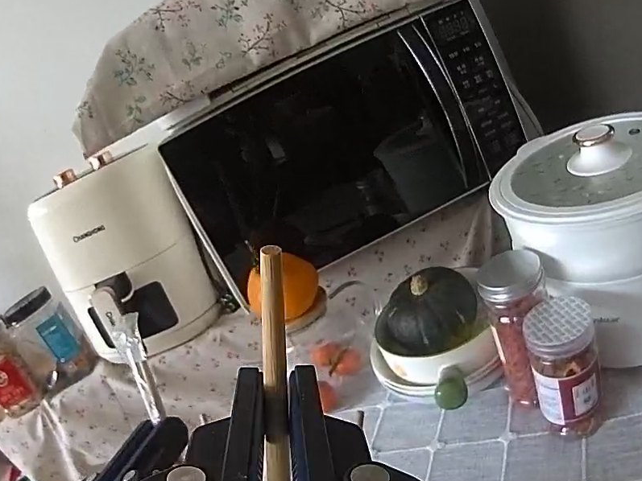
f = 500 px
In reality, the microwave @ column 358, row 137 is two hundred fifty-five millimetres wide.
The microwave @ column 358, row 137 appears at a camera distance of five hundred ninety-three millimetres.
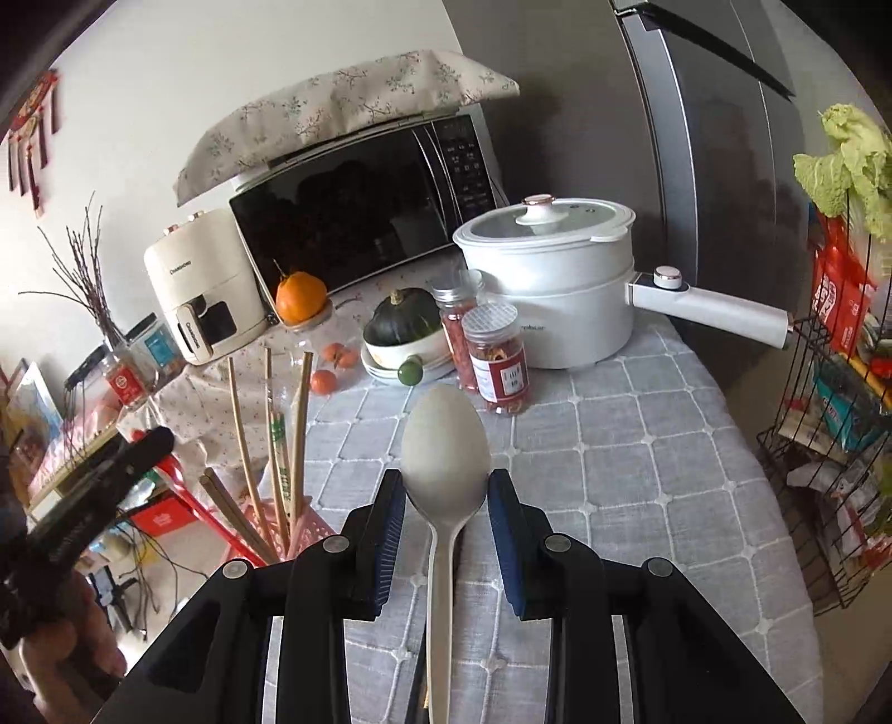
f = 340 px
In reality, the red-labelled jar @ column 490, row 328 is fifty-five millimetres wide.
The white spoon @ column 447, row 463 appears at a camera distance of one hundred twenty-three millimetres.
